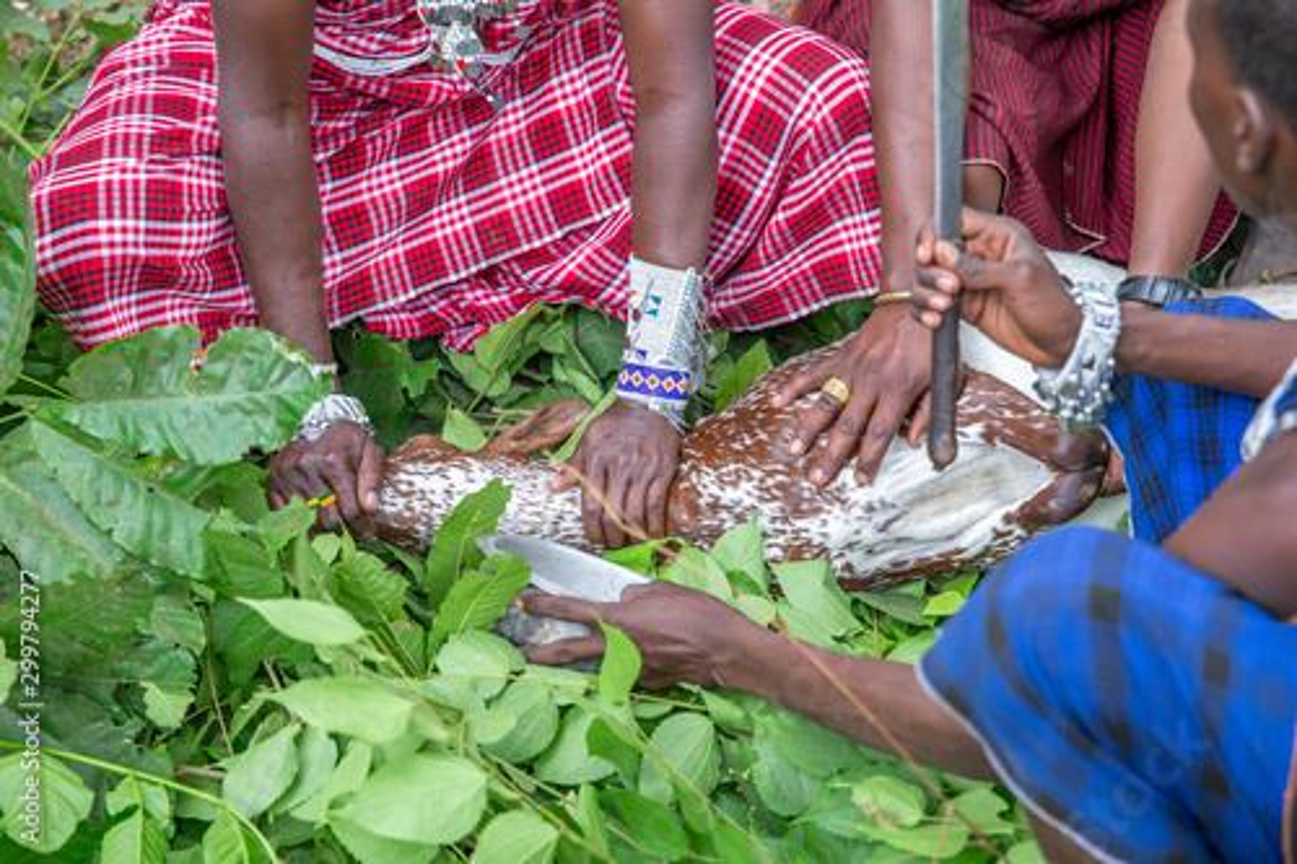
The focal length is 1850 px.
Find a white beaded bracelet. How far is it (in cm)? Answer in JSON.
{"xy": [1085, 361], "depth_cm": 140.9}
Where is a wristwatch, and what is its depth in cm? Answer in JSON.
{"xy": [1155, 289], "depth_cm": 162.4}
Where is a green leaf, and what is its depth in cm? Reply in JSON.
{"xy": [190, 403], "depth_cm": 150.9}
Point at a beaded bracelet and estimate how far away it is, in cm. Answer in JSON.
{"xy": [662, 338], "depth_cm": 170.2}
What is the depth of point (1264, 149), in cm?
112.7
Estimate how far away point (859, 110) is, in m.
1.781
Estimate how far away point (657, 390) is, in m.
1.711
